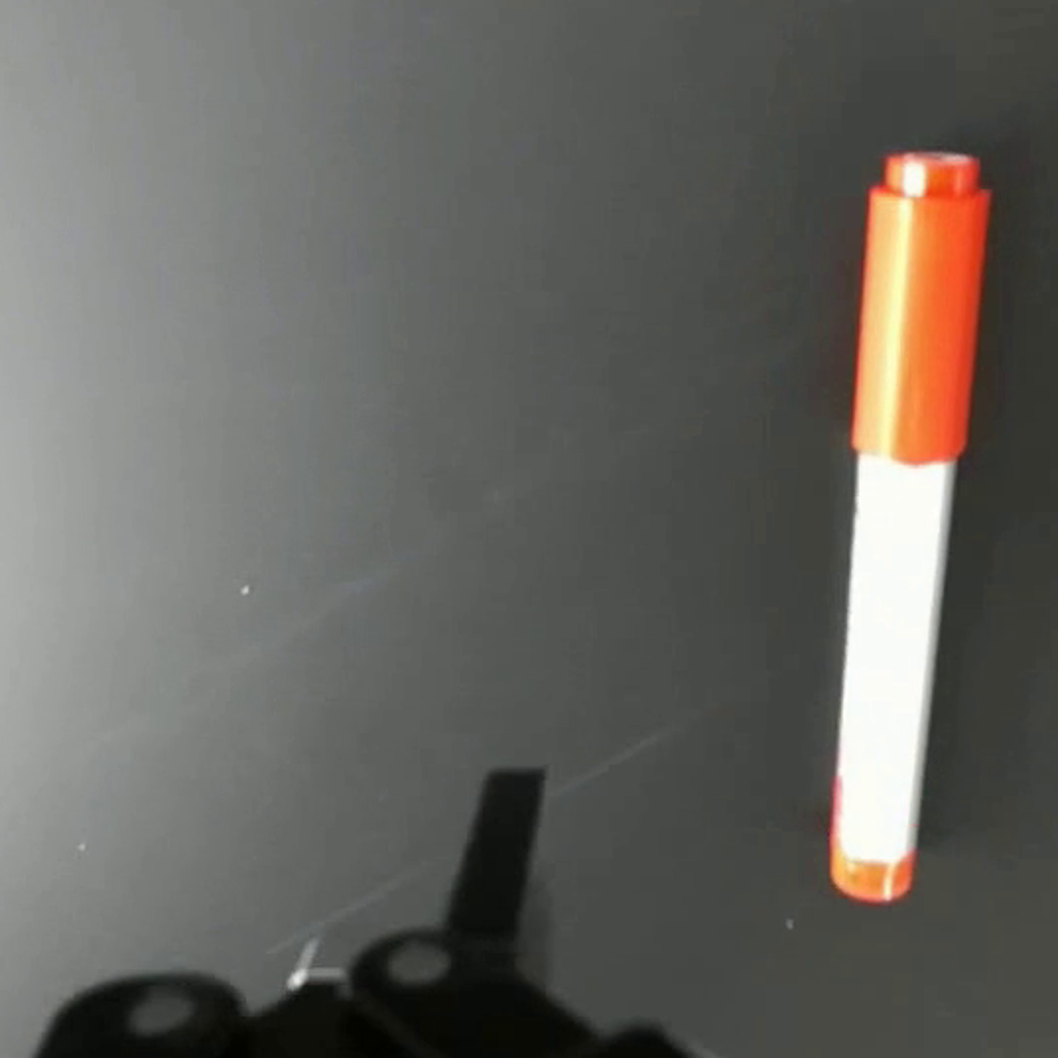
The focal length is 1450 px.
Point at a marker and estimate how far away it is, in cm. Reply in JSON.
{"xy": [930, 198], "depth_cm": 22.8}
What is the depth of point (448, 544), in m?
0.272
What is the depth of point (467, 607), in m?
0.278
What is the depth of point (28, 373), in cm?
25.8
